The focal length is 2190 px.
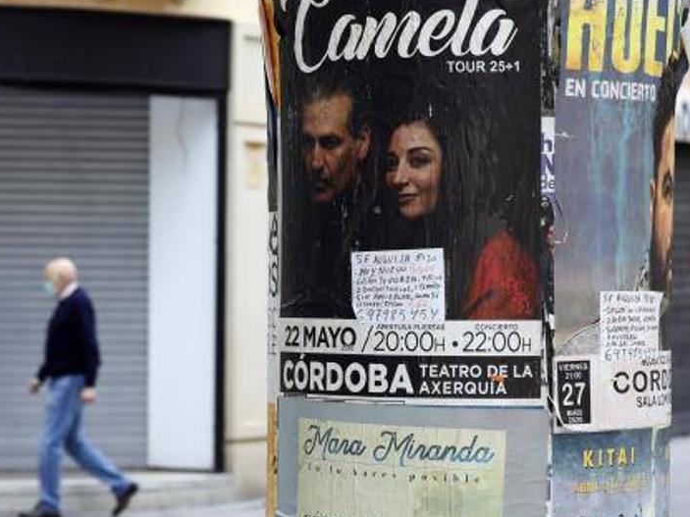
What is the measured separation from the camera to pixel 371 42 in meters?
5.63

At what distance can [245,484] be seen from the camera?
57.9 ft

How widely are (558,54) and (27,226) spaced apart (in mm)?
12784

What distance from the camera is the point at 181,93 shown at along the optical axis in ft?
58.2

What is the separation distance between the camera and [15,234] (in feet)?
58.7

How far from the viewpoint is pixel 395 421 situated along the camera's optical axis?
559 cm

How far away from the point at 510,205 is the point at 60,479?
1117 centimetres

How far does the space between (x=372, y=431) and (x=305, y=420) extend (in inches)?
9.2

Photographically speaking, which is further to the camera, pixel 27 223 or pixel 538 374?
pixel 27 223

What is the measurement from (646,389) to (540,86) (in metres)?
0.87

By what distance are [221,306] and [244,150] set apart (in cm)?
129

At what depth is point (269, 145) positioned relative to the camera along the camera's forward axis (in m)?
6.12

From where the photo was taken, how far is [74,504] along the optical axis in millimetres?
16692

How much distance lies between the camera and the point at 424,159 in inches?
221

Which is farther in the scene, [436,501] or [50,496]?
[50,496]

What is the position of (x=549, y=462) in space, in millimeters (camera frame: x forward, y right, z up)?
(5541, 516, -516)

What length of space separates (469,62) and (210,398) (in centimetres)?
1249

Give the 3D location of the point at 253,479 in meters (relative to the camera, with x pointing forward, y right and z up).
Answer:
(17.74, -0.74, -1.79)

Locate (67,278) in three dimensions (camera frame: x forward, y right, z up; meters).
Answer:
(15.87, -2.02, -0.14)

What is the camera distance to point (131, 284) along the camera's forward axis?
1806cm
